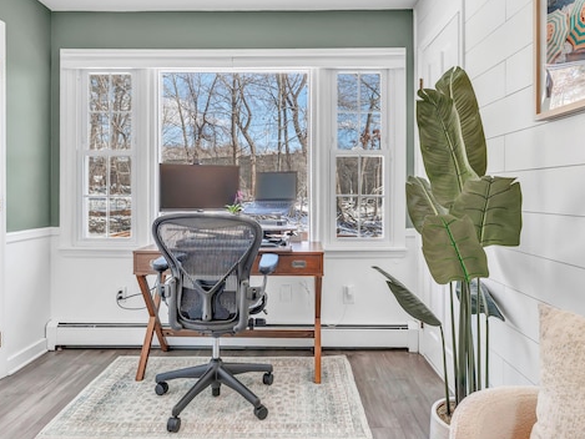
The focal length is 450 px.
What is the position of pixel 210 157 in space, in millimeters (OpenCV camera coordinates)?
(-653, -486, 3499)

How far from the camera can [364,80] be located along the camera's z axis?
348 centimetres

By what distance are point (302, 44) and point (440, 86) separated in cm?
185

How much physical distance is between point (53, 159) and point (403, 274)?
9.22ft

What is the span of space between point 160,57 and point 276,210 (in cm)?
144

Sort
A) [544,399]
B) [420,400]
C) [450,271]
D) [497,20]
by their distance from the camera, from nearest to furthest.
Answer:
[544,399] < [450,271] < [497,20] < [420,400]

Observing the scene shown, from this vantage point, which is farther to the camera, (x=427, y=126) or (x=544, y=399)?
(x=427, y=126)

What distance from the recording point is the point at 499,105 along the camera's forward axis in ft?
6.86

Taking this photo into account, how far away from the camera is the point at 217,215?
2.20m

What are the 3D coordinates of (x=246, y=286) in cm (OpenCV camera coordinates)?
(-24, 35, 231)

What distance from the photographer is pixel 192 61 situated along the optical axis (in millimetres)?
3337

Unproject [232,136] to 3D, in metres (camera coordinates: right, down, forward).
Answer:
(-0.47, -0.65, 3.49)

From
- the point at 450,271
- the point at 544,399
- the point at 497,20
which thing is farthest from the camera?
the point at 497,20

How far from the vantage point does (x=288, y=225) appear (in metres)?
3.49

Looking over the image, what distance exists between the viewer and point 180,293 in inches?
92.1

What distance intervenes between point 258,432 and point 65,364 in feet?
5.30

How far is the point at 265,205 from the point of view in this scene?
3237 mm

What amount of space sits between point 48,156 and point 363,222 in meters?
2.46

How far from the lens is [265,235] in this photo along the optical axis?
305 centimetres

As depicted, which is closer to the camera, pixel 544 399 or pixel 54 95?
pixel 544 399

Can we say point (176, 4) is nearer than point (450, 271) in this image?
No

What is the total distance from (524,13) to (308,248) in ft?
5.47

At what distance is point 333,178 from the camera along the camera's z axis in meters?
3.44
